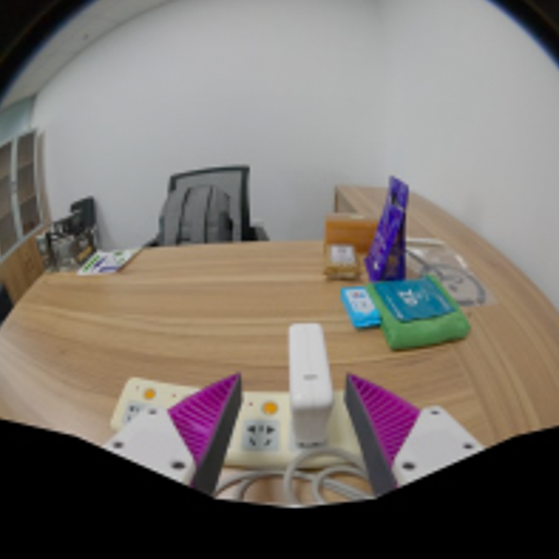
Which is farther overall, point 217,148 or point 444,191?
point 217,148

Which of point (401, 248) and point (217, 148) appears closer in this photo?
point (401, 248)

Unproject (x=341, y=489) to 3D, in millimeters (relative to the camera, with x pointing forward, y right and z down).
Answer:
(148, 50, 180)

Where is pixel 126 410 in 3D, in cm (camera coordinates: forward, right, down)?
(19.6, -16.6, 13.6)

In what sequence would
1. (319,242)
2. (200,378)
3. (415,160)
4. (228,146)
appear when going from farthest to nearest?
(228,146) > (415,160) > (319,242) > (200,378)

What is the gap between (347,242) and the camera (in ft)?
1.75

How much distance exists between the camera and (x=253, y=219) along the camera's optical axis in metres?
1.70

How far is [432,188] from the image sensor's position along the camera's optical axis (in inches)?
39.05

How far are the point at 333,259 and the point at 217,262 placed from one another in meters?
0.26

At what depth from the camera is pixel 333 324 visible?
35.8cm

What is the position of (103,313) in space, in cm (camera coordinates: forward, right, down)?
(39.1, -34.7, 6.4)

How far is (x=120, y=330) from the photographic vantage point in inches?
13.86

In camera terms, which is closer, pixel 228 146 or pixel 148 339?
pixel 148 339

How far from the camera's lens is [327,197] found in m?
1.61

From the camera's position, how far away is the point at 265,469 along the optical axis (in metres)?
0.17

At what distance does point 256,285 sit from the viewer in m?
0.46

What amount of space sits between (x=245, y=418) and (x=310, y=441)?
6.7cm

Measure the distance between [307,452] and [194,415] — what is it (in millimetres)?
118

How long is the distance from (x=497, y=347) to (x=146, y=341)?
0.56 m

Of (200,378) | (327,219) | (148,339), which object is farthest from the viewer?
(327,219)

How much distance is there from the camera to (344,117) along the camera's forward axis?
1.31 m

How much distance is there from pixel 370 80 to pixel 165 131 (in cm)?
141.2

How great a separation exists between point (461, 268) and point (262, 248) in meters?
0.49
